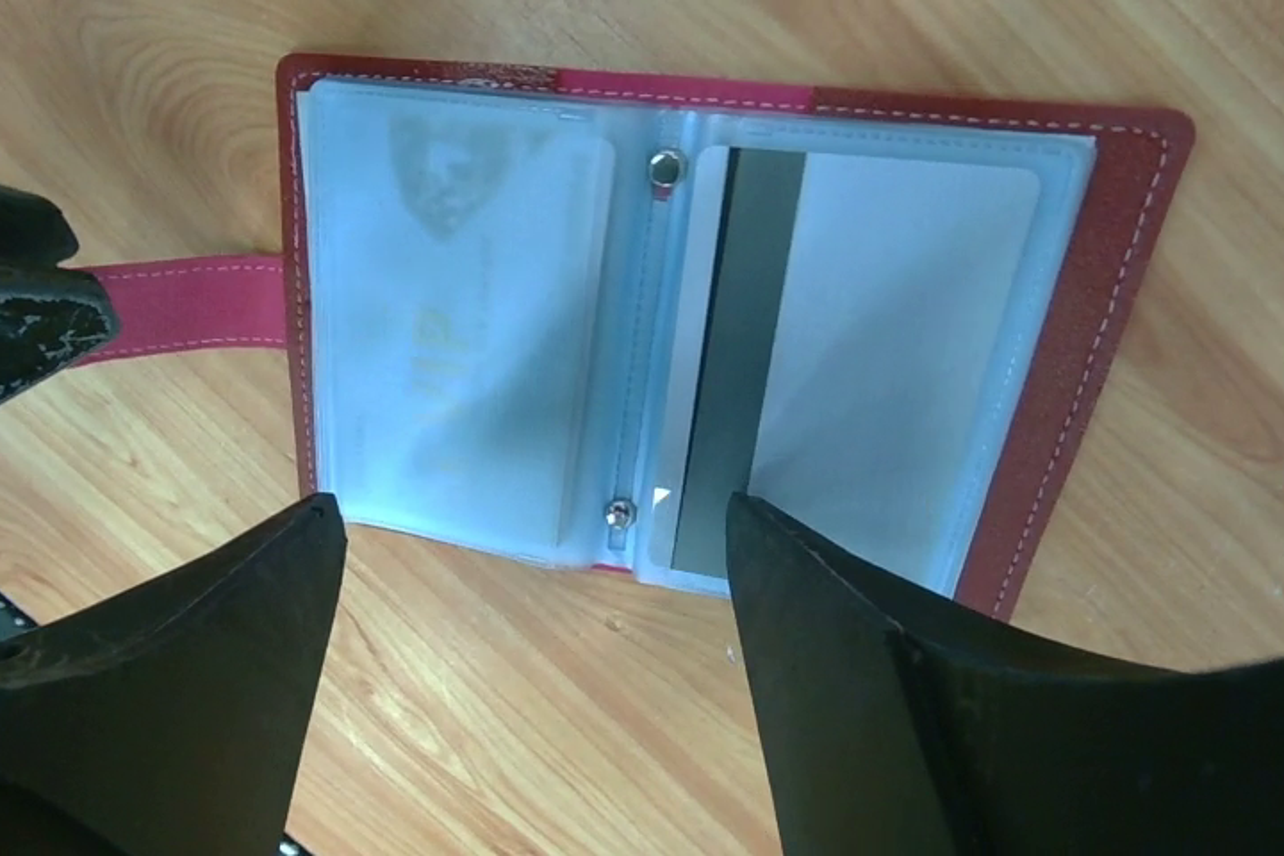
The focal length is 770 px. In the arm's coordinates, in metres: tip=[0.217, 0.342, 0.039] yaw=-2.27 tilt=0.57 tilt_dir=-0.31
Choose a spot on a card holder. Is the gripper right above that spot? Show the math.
Card holder: at (559, 378)
Where the gripper would land: (521, 485)
Offset right in the image ~ 0.008 m
Offset up in the image ~ 0.025 m
Image right, in the arm's axes = (cos(yaw), sin(yaw)) = (cos(-2.27), sin(-2.27)) = (-0.644, -0.765)
Image up, in the arm's axes = (-sin(yaw), cos(yaw)) = (0.765, -0.644)
Move = offset right * image right + offset up * image up = 0.008 * (-0.644, -0.765) + 0.025 * (0.765, -0.644) = (0.014, -0.022) m
Goal = tip + move = (0.217, 0.342) + (0.014, -0.022) = (0.231, 0.320) m
Length of the move = sqrt(0.014**2 + (-0.022)**2) = 0.026 m
Lined up (within 0.02 m)? 0.026 >= 0.02, so no
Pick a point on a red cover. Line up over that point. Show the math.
Red cover: at (186, 311)
Where the gripper would land: (521, 485)
Offset right in the image ~ -0.075 m
Offset up in the image ~ 0.035 m
Image right, in the arm's axes = (cos(yaw), sin(yaw)) = (cos(-2.27), sin(-2.27)) = (-0.644, -0.765)
Image up, in the arm's axes = (-sin(yaw), cos(yaw)) = (0.765, -0.644)
Move = offset right * image right + offset up * image up = -0.075 * (-0.644, -0.765) + 0.035 * (0.765, -0.644) = (0.075, 0.035) m
Goal = tip + move = (0.217, 0.342) + (0.075, 0.035) = (0.292, 0.377) m
Length of the move = sqrt(0.075**2 + 0.035**2) = 0.083 m
Lined up to begin with (within 0.02 m)? 0.083 >= 0.02, so no
